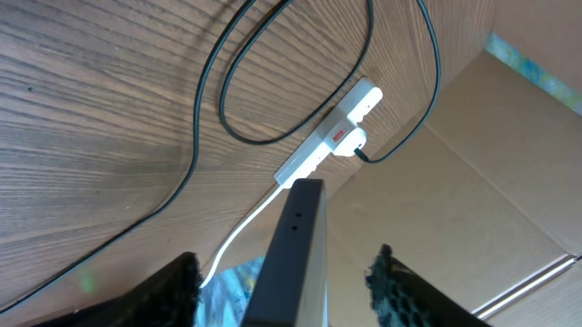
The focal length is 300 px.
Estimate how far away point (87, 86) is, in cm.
18.3
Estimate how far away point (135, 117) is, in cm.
22.3
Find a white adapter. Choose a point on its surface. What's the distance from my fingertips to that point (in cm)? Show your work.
Where the fingertips would meet: at (288, 268), depth: about 9.5 cm
White adapter: at (338, 136), depth: about 40.3 cm
Forward = object depth - fingertip depth = 40.3 - 9.5 = 30.8 cm
Right of the fingertips: about 6.5 cm
Down from the fingertips: about -7.1 cm
Total distance = sqrt(forward^2 + right^2 + down^2) = sqrt(30.8^2 + 6.5^2 + (-7.1)^2) = 32.3 cm
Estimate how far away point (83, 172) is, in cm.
23.0
